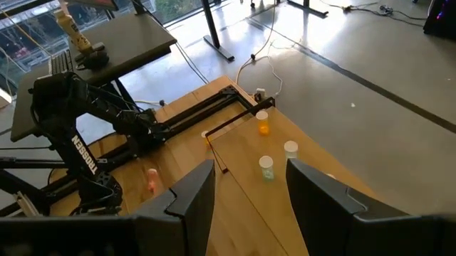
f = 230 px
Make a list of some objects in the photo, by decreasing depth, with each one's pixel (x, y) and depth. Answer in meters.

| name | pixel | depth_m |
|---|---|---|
| black desk | [132, 41] | 1.086 |
| yellow bottle | [67, 23] | 0.927 |
| clear bottle with white cap | [291, 147] | 0.451 |
| clear bottle with white cap | [266, 163] | 0.439 |

